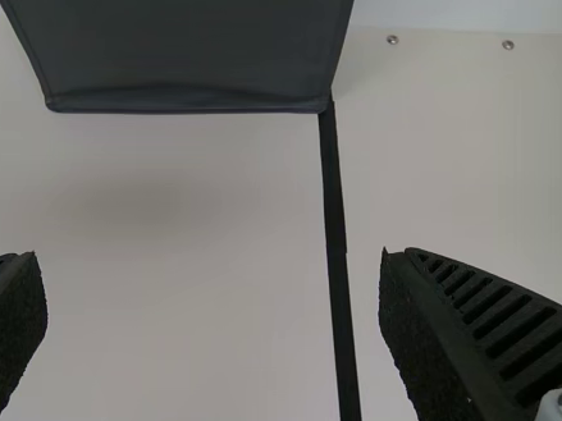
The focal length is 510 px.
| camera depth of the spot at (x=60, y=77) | 0.480 metres |
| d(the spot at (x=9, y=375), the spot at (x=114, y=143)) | 0.440 metres |
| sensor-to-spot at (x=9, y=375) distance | 0.092 metres |
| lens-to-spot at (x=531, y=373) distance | 0.076 metres |
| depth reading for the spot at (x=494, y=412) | 0.070 metres |
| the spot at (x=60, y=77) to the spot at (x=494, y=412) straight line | 0.502 metres |
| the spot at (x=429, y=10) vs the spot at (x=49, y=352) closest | The spot at (x=49, y=352) |
